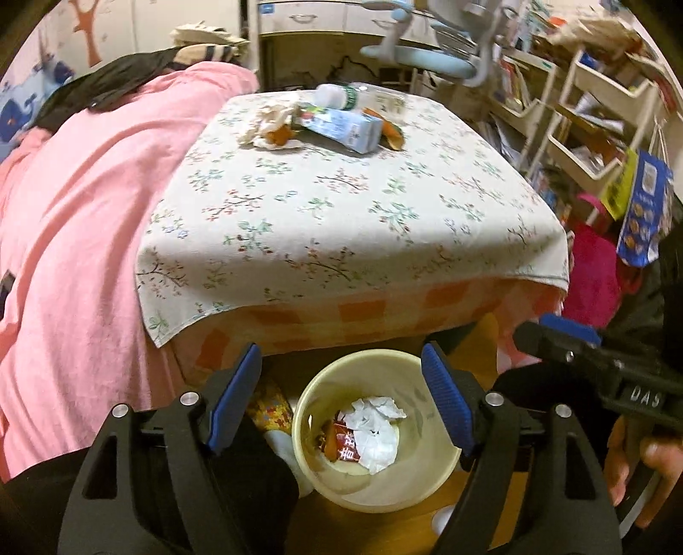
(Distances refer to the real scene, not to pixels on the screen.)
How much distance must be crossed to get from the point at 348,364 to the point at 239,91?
685 millimetres

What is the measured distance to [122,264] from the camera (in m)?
0.181

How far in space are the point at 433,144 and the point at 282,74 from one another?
1.661m

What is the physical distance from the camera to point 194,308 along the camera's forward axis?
23.3 cm

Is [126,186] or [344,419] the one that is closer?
[126,186]

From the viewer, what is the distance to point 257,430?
297mm

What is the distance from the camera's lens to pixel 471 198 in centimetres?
26.0

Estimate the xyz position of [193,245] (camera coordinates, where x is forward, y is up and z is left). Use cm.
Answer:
(19.8, 2.7, 12.4)

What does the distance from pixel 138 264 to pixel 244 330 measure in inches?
7.44

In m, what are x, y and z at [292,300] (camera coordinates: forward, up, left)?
(0.261, -0.023, 0.048)

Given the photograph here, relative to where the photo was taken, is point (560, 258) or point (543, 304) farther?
point (543, 304)

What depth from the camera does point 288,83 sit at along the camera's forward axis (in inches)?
52.69

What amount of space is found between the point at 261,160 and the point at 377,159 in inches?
5.54

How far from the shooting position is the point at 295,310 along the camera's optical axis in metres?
0.315

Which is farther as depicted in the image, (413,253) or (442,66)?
(442,66)

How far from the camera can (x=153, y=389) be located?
176mm

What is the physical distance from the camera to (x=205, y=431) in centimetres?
6.1

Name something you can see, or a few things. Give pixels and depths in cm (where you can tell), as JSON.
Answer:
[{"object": "crumpled tissue", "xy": [267, 126], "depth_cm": 27.5}, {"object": "pink blanket", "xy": [77, 239]}, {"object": "bin", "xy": [440, 461], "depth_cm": 27.5}, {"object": "blue carton", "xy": [342, 126], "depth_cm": 28.3}, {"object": "white tissue", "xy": [374, 427], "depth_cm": 44.9}, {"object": "low table", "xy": [342, 239], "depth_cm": 21.6}]
